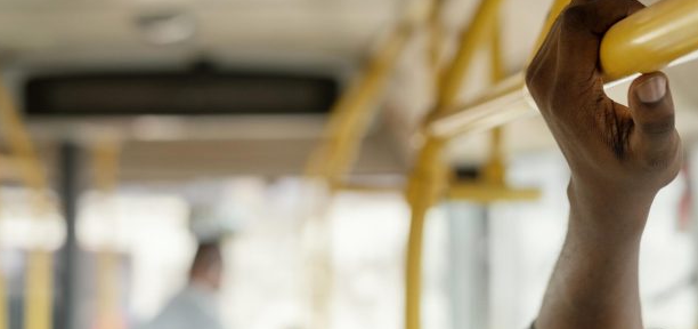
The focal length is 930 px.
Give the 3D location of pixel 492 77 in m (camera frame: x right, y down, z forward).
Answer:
(0.33, -0.20, 2.11)

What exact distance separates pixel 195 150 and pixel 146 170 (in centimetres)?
35

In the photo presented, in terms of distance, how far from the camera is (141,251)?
876 cm

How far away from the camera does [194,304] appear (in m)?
3.48

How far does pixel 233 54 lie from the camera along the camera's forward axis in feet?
14.9

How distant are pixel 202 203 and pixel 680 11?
3591 mm

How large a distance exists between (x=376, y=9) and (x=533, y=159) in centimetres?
156

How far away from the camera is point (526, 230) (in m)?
4.87

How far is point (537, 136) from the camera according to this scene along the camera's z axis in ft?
12.1

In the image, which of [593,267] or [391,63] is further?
[391,63]

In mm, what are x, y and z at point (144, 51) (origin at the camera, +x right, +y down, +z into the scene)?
(-991, -544, 4560)

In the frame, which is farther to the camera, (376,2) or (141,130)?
(141,130)

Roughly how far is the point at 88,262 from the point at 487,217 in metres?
2.42

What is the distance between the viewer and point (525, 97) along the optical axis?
925 mm

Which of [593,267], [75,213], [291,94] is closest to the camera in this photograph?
[593,267]

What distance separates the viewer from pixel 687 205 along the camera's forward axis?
2.93 m

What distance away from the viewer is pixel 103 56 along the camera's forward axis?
458 cm

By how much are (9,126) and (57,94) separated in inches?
13.0

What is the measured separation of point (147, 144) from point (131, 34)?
187 centimetres

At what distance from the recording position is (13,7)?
353 centimetres

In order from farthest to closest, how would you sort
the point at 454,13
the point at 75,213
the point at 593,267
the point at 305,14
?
the point at 75,213, the point at 305,14, the point at 454,13, the point at 593,267

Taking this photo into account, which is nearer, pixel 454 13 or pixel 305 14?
pixel 454 13

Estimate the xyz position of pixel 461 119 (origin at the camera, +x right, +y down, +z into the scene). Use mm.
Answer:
(165, -66, 1362)
